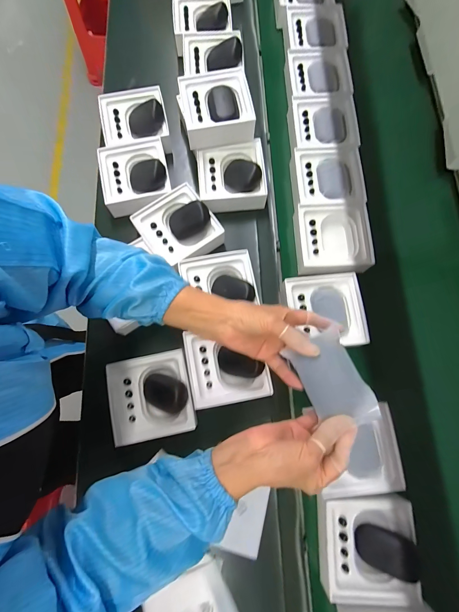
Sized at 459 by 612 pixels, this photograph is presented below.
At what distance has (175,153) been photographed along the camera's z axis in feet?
2.107

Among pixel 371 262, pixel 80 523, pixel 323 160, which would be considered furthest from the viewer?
pixel 323 160

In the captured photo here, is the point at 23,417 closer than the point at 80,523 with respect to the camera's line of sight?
Yes

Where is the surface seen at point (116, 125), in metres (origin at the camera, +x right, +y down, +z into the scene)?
(-0.255, -0.403, 0.622)

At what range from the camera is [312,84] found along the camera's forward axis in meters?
0.658

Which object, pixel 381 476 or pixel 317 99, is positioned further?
pixel 317 99

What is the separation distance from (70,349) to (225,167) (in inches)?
19.05

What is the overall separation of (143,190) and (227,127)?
0.675 feet

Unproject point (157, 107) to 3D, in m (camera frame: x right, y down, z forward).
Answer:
(-0.154, -0.417, 0.592)

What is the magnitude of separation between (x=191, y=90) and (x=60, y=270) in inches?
20.26

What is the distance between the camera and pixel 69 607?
21.9 cm

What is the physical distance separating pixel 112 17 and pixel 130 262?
1.178 m

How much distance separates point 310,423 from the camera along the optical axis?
1.050 feet

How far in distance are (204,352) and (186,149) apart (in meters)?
0.483

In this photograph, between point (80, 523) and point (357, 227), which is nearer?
point (80, 523)

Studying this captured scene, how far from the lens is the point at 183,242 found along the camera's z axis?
551mm

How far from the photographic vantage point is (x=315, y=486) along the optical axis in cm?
28.1

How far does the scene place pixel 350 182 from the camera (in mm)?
608

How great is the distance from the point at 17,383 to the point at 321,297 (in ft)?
1.557

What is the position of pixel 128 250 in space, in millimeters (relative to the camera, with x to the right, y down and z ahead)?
(-128, -68, 340)

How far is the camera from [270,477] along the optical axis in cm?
26.5

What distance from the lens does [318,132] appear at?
0.622 metres

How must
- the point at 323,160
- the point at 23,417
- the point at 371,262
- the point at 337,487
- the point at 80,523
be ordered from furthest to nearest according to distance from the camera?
the point at 323,160 > the point at 371,262 > the point at 337,487 > the point at 80,523 > the point at 23,417
